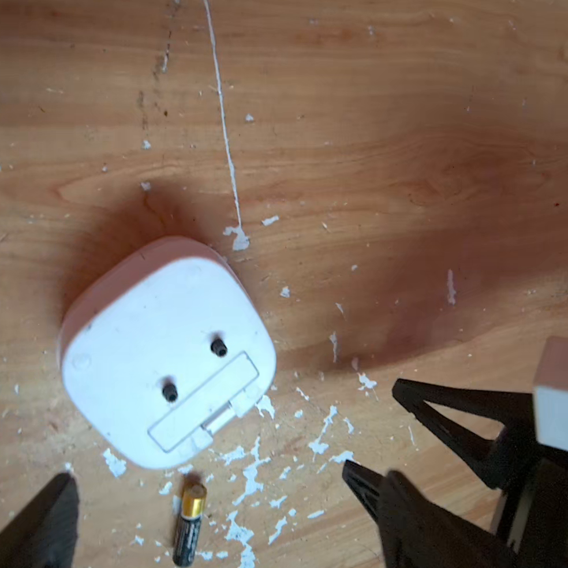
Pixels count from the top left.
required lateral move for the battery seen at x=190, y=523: Left.
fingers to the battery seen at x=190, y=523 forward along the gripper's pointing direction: 8.4 centimetres.
